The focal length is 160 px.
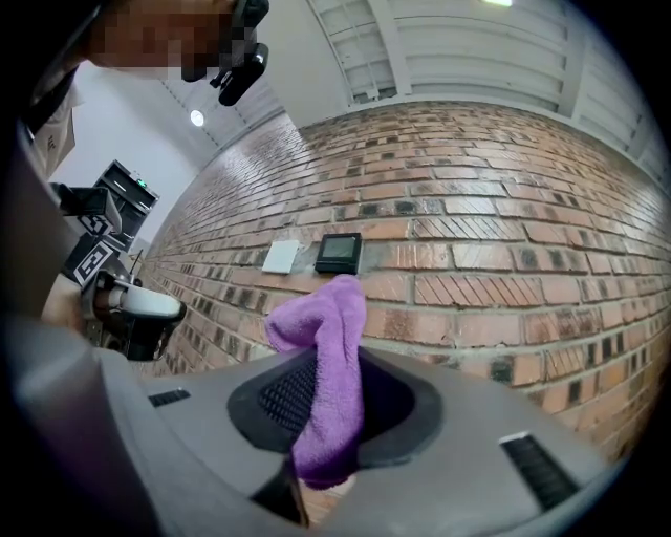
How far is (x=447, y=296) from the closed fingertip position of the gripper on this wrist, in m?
0.22

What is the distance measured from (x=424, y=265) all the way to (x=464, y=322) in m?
0.11

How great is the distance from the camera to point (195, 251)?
69.0cm

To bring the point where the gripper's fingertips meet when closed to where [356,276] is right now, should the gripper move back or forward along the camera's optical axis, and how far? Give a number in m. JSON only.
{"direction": "forward", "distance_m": 0.188}

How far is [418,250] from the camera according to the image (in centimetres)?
27.1

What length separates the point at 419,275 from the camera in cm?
25.2

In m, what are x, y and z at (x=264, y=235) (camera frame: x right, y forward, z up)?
(-0.227, 0.468, 0.097)

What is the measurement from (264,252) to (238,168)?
3.866ft

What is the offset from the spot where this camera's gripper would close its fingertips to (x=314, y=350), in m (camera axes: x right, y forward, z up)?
(-0.008, -0.011, -0.002)

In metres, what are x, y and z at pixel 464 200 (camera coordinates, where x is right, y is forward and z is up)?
(0.278, 0.273, 0.142)

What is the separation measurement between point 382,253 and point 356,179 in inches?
10.24

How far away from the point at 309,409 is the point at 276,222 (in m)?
0.49

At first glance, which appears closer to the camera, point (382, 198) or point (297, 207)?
point (382, 198)

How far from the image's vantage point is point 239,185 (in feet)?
2.70

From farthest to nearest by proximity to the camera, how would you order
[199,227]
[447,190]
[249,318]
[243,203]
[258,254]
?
[199,227]
[243,203]
[258,254]
[249,318]
[447,190]

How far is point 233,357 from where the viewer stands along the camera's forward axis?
0.32 meters

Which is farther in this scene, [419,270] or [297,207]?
[297,207]

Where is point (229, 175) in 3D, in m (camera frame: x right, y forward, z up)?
(-0.934, 1.106, 0.787)

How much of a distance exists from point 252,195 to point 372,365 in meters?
0.82

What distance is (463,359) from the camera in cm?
17.3

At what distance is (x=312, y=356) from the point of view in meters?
0.09

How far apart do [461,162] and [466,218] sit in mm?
213

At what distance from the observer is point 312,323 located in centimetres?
10.8

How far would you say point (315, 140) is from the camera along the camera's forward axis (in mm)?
699

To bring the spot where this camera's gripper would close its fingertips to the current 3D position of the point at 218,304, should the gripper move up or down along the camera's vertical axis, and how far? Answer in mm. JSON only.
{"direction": "down", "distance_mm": 68}

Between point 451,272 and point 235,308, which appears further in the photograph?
point 235,308

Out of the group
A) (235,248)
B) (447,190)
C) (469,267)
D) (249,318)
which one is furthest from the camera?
(235,248)
